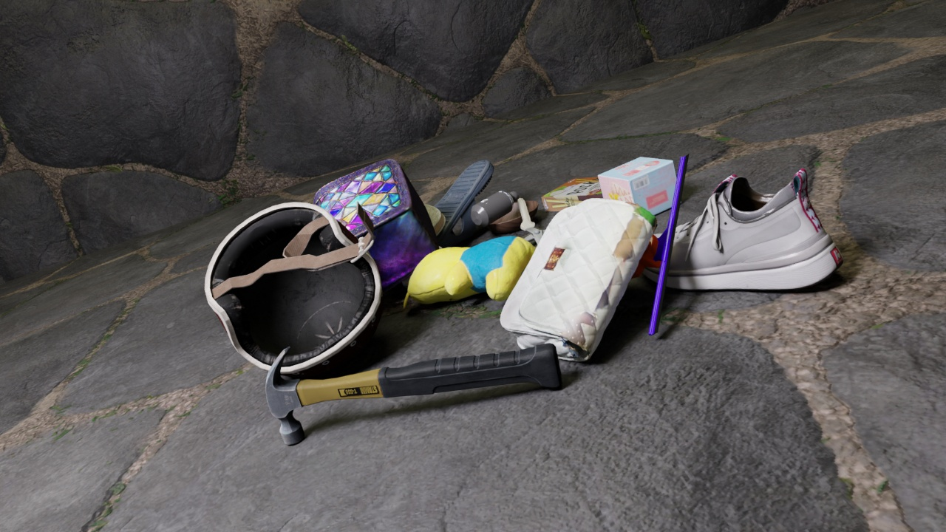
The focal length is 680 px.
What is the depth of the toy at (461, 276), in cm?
103.3
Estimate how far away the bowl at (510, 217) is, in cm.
131.5
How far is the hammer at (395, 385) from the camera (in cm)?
74.1
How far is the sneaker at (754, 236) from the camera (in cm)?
81.2
